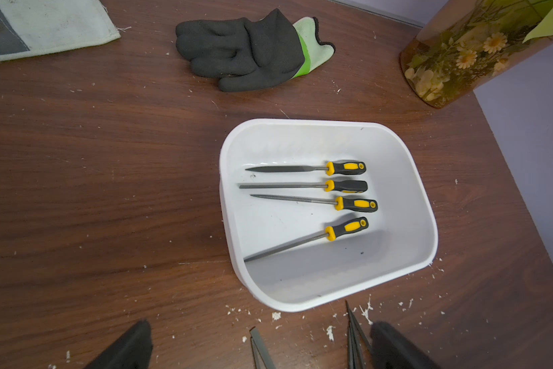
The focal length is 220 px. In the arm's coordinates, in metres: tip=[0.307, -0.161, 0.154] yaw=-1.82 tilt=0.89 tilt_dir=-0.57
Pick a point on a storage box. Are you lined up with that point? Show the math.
Storage box: pixel (225, 153)
Where the gripper would land if lowered vertically: (204, 306)
Gap right in the picture ~ -0.002 m
Gap up in the picture ~ 0.115 m
Picture right, in the arm's axes = (cos(yaw), sin(yaw)) = (cos(-1.82), sin(-1.82)) = (-0.247, -0.969)
Picture up, in the arm's axes = (-sin(yaw), cos(yaw)) = (0.969, -0.247)
Move = gap right * picture right + gap up * picture up = -0.002 * (-0.247, -0.969) + 0.115 * (0.969, -0.247) = (0.112, -0.026) m
Goal = tip + move = (0.307, -0.161) + (0.112, -0.026) = (0.419, -0.187) m
Length of the move = sqrt(0.112**2 + (-0.026)**2) = 0.115 m
Lined up (within 0.02 m)? 0.115 >= 0.02, so no
